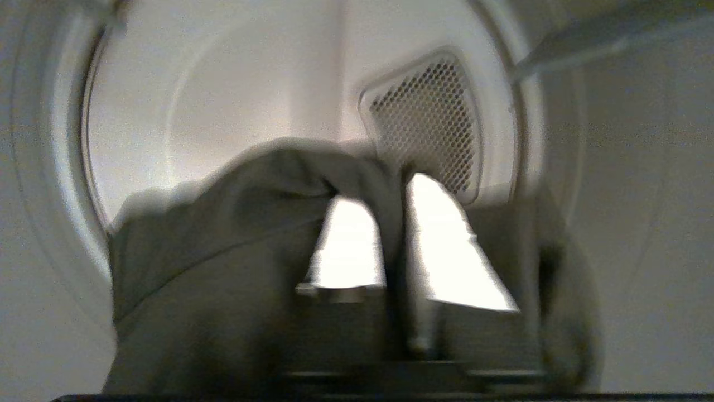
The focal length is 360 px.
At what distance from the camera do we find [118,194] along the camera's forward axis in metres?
0.436

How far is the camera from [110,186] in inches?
16.76
